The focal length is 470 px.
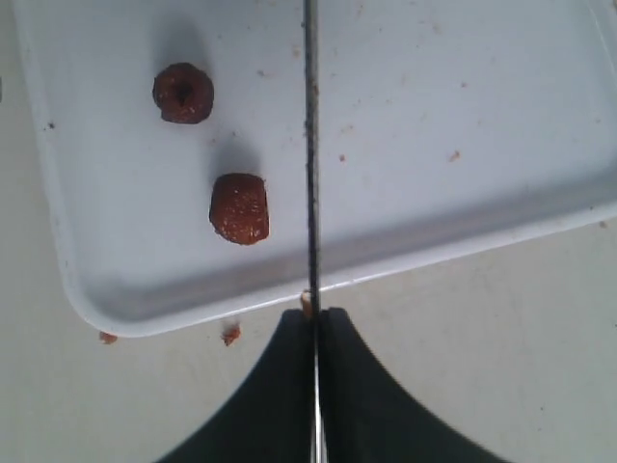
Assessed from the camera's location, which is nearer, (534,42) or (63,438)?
(63,438)

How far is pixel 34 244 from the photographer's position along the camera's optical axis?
212 millimetres

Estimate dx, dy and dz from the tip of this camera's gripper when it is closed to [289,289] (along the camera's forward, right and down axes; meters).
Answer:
(0.081, -0.009, -0.001)

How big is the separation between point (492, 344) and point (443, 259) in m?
0.041

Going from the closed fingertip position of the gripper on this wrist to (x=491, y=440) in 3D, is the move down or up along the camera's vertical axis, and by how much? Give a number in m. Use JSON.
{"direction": "down", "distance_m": 0.062}

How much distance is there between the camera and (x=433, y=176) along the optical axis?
0.214 metres

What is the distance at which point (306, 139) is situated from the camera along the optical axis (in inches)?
8.58

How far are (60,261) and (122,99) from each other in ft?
0.252

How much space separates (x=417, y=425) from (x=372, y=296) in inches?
5.53

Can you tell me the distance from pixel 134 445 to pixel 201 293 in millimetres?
68

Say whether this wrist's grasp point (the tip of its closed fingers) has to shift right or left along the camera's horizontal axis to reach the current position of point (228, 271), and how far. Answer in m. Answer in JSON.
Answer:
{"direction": "left", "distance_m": 0.036}

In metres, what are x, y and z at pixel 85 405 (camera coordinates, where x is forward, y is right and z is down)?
(0.203, -0.094, 0.082)

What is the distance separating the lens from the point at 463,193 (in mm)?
213

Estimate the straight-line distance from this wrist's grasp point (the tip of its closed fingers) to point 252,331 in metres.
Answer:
0.092

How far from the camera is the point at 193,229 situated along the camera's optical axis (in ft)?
0.692

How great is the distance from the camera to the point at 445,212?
212 mm

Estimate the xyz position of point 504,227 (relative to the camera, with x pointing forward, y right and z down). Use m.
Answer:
(0.205, 0.085, 0.006)

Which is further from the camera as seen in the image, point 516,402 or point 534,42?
point 534,42

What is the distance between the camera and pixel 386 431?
0.221 ft

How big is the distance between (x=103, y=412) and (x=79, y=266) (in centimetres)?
6.2

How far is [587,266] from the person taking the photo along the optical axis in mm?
210

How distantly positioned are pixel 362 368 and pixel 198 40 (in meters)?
0.184

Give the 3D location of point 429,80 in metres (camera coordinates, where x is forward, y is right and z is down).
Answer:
(0.220, 0.057, -0.061)

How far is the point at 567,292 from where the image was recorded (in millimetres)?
209
